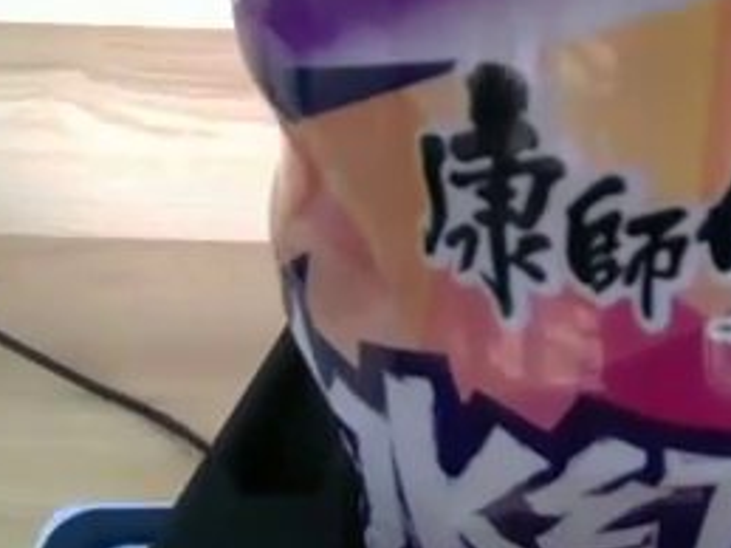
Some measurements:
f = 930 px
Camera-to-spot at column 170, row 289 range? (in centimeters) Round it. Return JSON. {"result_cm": 48}
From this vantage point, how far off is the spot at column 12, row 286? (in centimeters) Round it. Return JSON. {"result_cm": 50}
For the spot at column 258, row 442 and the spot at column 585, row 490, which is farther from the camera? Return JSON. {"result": "spot at column 258, row 442"}
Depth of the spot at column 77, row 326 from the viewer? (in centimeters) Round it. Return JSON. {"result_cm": 47}
